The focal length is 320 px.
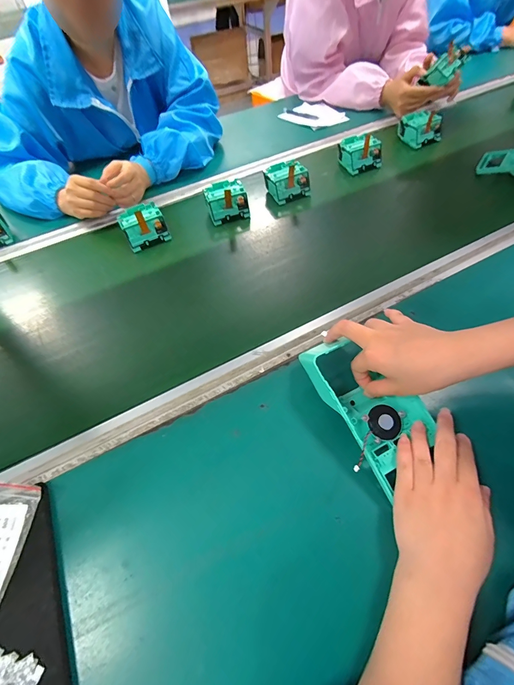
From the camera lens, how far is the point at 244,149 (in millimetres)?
890

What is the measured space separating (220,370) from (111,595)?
0.796ft

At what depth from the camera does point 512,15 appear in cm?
102.1

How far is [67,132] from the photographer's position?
713 mm

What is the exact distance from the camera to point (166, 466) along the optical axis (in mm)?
343

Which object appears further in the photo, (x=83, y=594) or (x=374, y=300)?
(x=374, y=300)

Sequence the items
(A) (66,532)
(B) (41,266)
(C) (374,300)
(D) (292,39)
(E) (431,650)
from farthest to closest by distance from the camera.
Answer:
(D) (292,39) → (B) (41,266) → (C) (374,300) → (A) (66,532) → (E) (431,650)

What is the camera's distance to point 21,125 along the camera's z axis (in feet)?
2.117

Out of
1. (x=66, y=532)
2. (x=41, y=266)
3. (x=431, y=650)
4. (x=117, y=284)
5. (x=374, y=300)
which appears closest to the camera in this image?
(x=431, y=650)

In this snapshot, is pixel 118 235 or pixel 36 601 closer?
pixel 36 601

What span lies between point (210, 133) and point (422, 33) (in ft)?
2.196

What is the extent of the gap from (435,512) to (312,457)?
0.386ft

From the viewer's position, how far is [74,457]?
361mm

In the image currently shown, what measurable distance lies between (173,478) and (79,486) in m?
0.099

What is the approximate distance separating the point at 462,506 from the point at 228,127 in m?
1.058

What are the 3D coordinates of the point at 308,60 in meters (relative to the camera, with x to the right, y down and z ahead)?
(0.139, -0.760, 0.852)

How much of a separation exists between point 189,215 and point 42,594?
0.585 meters

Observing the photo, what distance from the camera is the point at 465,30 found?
988 millimetres

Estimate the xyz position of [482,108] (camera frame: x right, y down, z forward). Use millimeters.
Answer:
(555, -578, 779)

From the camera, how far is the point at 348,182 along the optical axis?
0.671 metres

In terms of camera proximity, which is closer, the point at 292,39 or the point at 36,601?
the point at 36,601

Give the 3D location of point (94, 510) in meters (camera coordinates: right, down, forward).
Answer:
(-0.166, 0.171, 0.322)

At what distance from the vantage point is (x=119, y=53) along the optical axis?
2.121 ft
